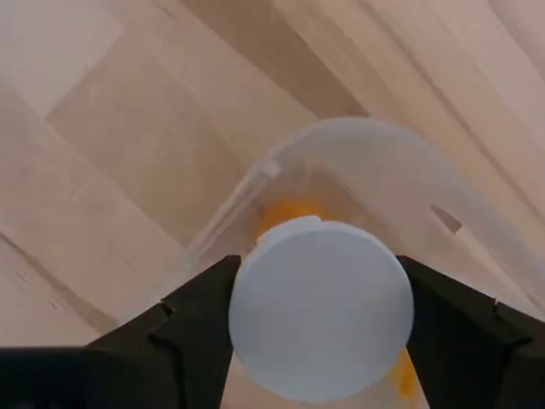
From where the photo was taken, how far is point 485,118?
15.1 cm

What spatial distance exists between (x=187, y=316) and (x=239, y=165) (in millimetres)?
91

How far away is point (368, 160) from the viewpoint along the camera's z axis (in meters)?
0.152

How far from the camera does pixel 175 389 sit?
0.059 metres

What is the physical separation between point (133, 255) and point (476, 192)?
150 mm

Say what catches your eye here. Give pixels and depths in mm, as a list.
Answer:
- white cap (320, 309): 89 mm

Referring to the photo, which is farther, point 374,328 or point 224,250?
point 224,250

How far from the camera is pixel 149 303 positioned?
6.32 inches

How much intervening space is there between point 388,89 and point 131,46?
10.3 cm

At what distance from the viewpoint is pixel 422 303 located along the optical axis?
0.085 metres

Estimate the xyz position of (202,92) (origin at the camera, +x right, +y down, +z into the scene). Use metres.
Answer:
(-0.027, -0.044, 0.146)

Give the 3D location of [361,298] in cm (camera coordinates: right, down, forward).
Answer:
(2.2, 2.3, 8.9)

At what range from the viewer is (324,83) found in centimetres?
14.7

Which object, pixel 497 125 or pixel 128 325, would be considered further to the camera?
pixel 497 125

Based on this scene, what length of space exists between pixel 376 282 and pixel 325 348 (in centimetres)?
2.1

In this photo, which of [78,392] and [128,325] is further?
[128,325]

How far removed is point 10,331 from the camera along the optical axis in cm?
16.2

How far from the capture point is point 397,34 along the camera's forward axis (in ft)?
0.473
